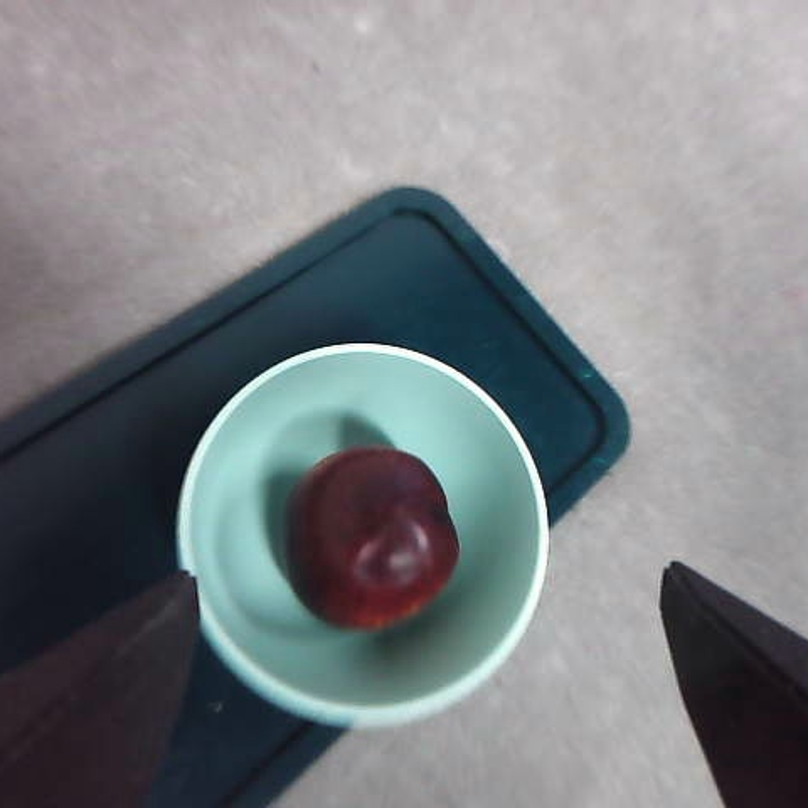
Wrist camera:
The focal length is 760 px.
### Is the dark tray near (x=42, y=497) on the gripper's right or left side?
left

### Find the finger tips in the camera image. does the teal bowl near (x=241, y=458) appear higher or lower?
higher

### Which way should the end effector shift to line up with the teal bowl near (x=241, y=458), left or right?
left

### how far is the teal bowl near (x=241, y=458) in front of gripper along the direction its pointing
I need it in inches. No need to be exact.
6

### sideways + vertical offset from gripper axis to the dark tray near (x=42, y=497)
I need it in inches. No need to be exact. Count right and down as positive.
-6, 2

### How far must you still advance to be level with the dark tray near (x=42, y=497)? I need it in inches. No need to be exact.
6

